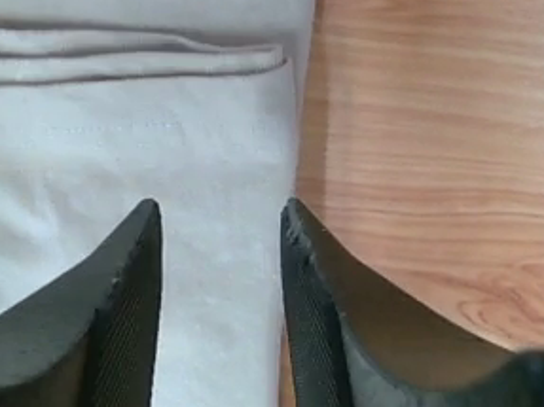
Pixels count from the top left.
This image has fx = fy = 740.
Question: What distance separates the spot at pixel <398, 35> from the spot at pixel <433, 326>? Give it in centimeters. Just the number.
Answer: 11.1

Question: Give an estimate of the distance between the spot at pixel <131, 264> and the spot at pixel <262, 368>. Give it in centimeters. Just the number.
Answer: 14.3

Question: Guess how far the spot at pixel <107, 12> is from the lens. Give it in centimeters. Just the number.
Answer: 19.6

